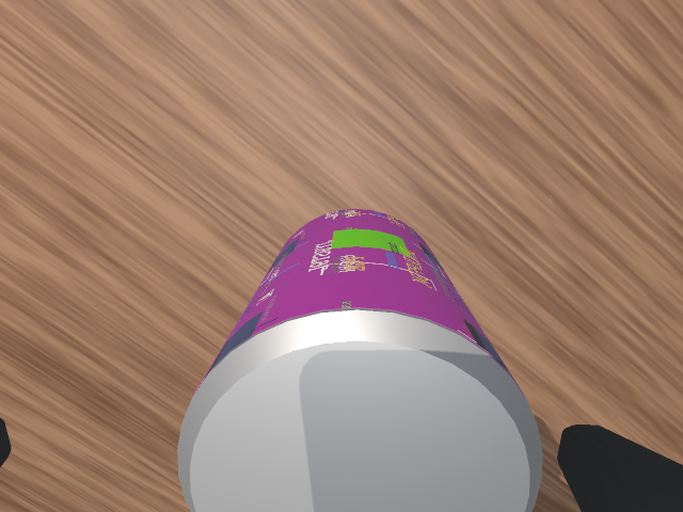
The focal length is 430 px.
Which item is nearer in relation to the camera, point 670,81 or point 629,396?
point 670,81

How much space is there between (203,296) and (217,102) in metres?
0.083

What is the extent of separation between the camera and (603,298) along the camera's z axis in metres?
0.186

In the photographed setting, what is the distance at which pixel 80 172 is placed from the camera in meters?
0.177

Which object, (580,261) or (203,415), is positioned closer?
(203,415)

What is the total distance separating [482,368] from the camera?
7.6 centimetres

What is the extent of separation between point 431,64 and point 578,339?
0.136 m

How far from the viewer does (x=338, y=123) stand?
16.9cm

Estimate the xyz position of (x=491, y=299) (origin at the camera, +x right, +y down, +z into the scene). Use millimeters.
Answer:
(66, 19, 188)

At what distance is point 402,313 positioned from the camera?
77mm

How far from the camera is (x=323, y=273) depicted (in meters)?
0.098

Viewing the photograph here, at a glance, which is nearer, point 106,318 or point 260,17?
point 260,17

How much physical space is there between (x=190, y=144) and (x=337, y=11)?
0.251 feet

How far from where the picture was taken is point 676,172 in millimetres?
170

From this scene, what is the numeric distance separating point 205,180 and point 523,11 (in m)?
0.138

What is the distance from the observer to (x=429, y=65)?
6.36 inches

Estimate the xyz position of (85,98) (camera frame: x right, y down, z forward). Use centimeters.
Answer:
(-10.1, -6.2, 16.8)
